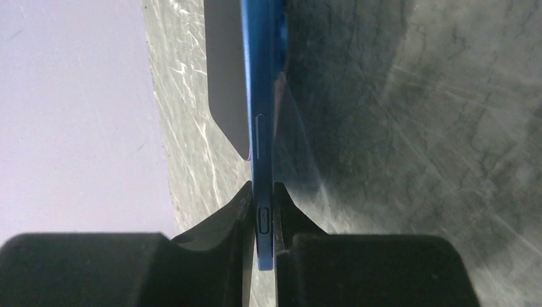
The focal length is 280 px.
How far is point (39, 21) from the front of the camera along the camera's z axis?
1.020 ft

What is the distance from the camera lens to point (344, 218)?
0.139 m

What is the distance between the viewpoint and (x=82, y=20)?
1.086ft

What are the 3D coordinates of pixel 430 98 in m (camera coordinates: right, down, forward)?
(0.048, -0.017, 0.086)

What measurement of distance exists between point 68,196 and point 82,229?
0.117 m

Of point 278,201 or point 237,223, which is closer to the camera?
point 237,223

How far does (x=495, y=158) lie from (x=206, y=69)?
21.2cm

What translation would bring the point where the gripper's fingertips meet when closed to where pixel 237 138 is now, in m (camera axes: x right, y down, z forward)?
(-0.023, -0.029, 0.057)

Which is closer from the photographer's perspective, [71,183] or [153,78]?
[153,78]

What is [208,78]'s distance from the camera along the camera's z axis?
0.706ft

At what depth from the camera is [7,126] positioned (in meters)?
0.367

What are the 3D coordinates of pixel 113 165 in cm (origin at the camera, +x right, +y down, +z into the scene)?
(-29.7, 2.5, 50.3)

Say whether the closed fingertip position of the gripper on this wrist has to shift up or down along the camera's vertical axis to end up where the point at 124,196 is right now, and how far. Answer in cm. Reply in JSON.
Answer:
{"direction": "down", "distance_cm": 7.3}

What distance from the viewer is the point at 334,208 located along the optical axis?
0.143m

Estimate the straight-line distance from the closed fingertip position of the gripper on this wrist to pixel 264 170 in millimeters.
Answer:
47

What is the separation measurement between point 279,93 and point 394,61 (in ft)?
0.239

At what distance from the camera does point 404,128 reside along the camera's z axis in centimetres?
9.7

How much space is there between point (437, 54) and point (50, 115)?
18.72 inches

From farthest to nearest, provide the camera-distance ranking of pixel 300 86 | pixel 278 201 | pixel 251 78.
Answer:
pixel 300 86
pixel 278 201
pixel 251 78

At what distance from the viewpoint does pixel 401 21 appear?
0.286 feet

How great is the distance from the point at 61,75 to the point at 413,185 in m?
0.435

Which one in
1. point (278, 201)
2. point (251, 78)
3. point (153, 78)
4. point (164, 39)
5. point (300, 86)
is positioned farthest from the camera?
point (153, 78)

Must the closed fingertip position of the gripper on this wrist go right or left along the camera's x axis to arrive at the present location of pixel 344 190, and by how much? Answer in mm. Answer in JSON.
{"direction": "right", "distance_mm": 38}

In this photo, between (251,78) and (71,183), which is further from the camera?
(71,183)

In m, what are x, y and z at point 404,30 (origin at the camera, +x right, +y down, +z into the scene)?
(0.041, -0.039, 0.087)

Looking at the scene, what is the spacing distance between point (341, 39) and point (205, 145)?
0.718ft

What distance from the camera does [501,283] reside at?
8.4 cm
